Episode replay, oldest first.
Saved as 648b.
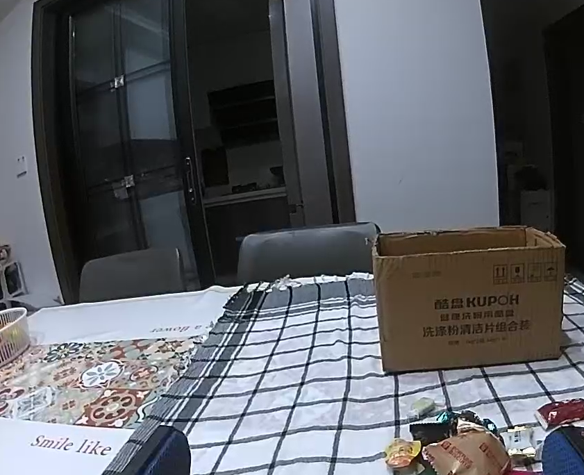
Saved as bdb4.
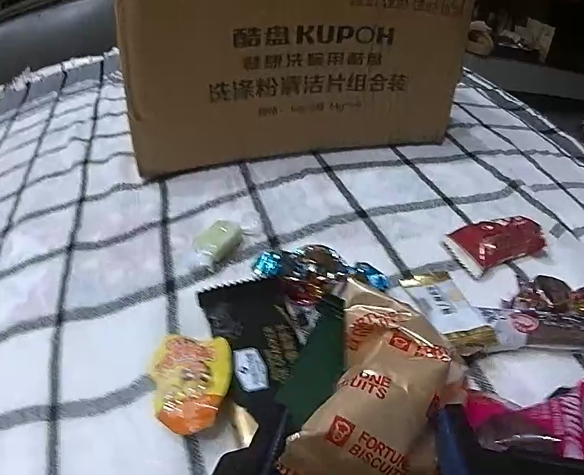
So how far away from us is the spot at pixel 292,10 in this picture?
0.23 meters
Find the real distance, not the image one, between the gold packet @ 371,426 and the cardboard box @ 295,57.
0.23 meters
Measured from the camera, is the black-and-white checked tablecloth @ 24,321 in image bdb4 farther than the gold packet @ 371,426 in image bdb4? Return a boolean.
true
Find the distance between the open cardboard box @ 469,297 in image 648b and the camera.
0.46 meters
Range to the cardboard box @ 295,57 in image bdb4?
0.25 meters
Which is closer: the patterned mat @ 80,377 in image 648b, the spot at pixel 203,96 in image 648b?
the patterned mat @ 80,377 in image 648b
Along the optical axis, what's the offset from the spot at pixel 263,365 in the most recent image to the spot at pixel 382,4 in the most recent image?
0.08 meters
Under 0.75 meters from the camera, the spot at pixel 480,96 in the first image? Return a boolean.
false
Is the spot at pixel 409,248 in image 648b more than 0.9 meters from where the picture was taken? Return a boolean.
false
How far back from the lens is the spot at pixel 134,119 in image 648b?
1.93 meters
